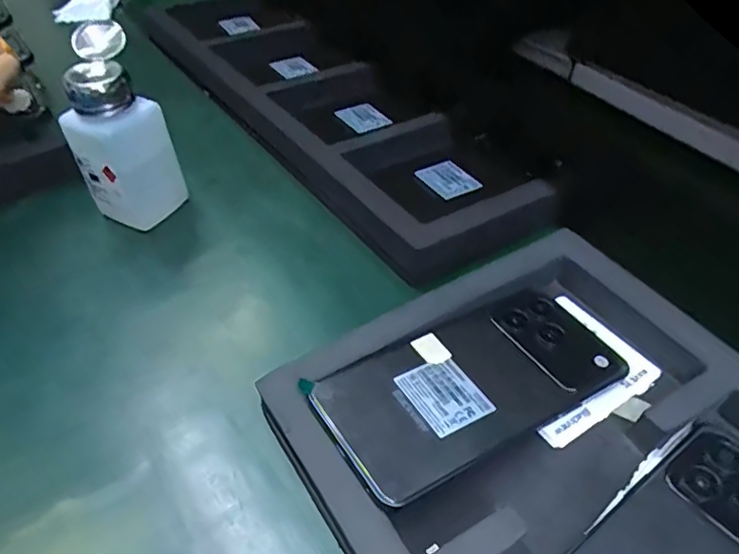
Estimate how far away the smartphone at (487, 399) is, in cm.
27.9
